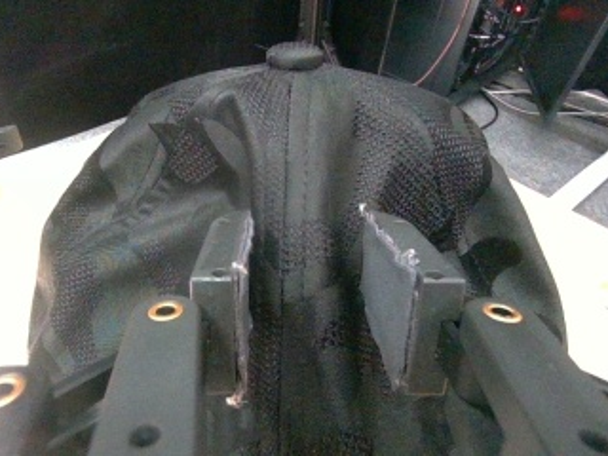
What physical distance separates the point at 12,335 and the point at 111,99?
110.5 cm

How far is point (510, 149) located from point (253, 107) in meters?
1.749

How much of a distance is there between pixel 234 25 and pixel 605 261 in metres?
1.390

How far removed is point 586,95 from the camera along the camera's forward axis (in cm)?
189.0

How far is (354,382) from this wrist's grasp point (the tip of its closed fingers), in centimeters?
3.9

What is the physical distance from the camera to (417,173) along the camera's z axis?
0.413 ft

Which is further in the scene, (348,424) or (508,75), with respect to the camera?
(508,75)

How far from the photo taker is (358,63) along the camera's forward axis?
161.7 centimetres

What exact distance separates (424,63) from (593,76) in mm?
798

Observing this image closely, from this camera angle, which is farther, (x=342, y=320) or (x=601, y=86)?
(x=601, y=86)

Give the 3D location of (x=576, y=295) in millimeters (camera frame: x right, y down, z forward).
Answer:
(249, 62, 401)

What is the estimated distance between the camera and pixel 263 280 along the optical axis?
0.112 meters

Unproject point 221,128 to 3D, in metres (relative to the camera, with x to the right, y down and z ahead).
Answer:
(-0.027, -0.033, 0.134)

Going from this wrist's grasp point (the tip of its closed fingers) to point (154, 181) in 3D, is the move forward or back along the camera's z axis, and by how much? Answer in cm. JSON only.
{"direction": "forward", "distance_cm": 3.1}

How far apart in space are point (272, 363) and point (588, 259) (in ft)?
1.423

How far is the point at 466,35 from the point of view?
1.419m

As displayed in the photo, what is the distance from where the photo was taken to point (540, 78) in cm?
169.7

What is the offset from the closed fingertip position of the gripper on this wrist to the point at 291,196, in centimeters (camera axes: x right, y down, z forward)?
(-0.2, -1.5, 0.3)

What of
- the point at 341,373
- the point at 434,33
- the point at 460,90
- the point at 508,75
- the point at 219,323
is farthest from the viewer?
the point at 508,75

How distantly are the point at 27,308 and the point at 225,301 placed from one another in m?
0.351

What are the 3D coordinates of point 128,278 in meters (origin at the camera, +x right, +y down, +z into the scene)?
(-0.054, 0.016, 0.123)

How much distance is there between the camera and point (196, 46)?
1393 millimetres

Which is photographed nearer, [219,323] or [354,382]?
[219,323]

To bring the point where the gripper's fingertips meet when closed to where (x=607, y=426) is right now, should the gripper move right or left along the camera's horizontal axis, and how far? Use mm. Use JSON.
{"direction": "right", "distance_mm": 37}

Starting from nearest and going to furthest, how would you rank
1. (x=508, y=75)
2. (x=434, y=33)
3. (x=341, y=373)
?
(x=341, y=373)
(x=434, y=33)
(x=508, y=75)

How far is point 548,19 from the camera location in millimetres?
1677

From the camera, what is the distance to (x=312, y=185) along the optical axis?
11.7cm
